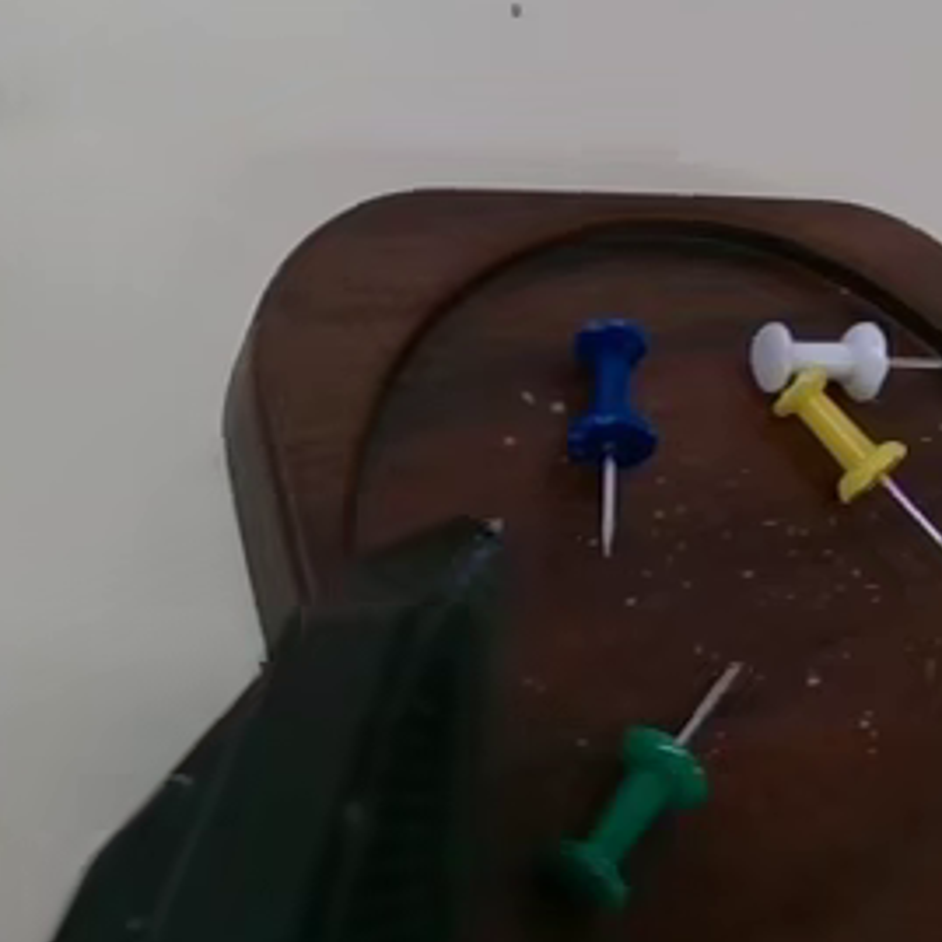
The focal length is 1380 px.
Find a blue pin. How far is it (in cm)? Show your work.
Location: (611, 435)
Opposite edges: (612, 320), (612, 551)
Span in the image = 551 - 320 = 231 px
Physical span: about 2.5 cm
Distance from the camera = focal length * physical span / span in the image = 1380 * 2.5 / 231 = 14.9 cm
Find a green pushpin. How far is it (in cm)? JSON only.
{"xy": [667, 779], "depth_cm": 12.1}
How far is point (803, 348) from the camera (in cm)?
15.8
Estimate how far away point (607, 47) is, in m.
0.190
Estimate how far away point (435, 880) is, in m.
0.078
